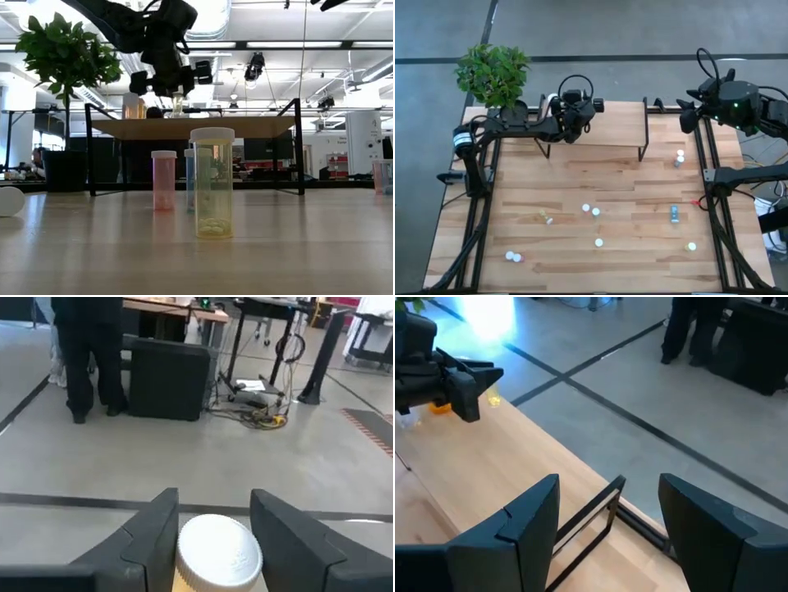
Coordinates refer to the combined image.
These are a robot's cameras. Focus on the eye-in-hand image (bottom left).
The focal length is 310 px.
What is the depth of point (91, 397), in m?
2.311
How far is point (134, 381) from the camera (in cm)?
237.0
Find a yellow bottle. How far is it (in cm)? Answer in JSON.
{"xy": [212, 583], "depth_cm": 8.2}
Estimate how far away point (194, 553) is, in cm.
8.8
